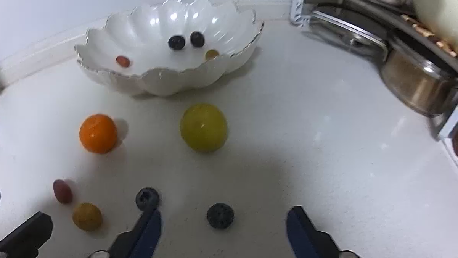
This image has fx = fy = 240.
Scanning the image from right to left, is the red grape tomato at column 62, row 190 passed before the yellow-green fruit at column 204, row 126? No.
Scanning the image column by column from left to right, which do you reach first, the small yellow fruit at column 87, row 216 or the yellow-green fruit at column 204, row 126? The small yellow fruit.
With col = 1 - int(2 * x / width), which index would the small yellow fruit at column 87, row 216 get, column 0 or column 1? Column 1.
